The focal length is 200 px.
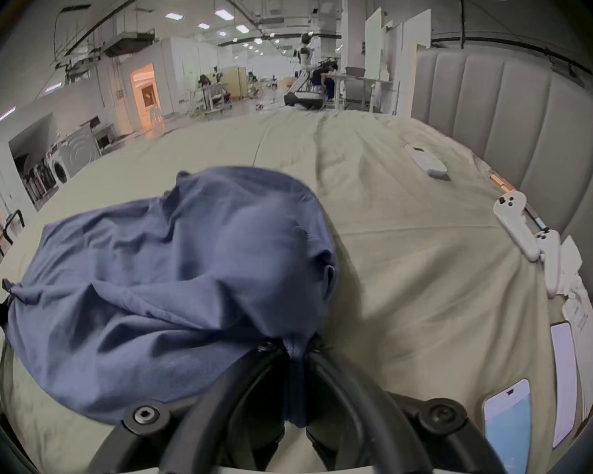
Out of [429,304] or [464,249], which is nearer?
[429,304]

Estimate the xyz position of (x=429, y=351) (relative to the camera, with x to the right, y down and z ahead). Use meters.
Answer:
(0.097, 0.081, 0.109)

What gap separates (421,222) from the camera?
208mm

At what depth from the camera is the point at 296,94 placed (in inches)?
121.14

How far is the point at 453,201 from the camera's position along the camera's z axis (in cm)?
24.1

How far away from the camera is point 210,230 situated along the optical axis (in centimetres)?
17.2

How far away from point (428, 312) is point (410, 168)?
0.274 metres

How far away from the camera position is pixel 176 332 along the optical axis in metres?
0.109

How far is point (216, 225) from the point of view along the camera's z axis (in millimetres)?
174

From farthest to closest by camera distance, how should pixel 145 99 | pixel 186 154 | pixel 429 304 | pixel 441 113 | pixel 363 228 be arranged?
pixel 145 99 > pixel 441 113 > pixel 186 154 > pixel 363 228 > pixel 429 304

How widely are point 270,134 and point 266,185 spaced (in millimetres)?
322

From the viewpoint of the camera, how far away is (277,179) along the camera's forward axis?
213 millimetres

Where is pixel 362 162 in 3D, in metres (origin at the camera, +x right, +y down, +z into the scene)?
(0.113, -0.128, 0.320)

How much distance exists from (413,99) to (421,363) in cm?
97.9

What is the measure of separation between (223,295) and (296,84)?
13.305ft

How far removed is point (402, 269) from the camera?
16.3cm

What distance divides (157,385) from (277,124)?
2.042 feet

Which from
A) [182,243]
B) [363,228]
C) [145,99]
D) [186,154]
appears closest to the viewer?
[182,243]

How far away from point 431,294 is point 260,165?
297 mm

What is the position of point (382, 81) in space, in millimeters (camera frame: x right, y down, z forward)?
(1390, -2554, 2474)

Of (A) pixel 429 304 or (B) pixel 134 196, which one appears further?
(B) pixel 134 196

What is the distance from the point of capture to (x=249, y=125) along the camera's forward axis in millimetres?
564

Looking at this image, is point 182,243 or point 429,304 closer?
point 429,304
